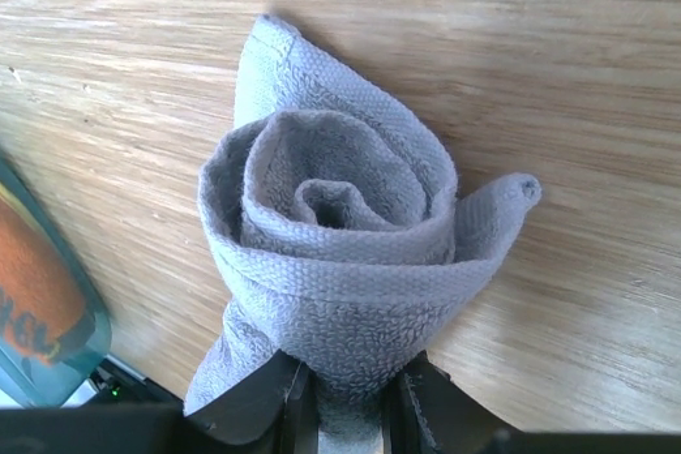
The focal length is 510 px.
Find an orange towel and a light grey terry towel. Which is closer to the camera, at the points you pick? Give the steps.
Orange towel: pixel (4, 269), depth ≈ 32.4 cm
Light grey terry towel: pixel (347, 248), depth ≈ 9.8 cm
Compare the depths: 9.8 < 32.4
Answer: light grey terry towel
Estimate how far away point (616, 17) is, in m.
0.090
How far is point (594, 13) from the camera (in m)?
0.092
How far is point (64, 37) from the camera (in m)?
0.202
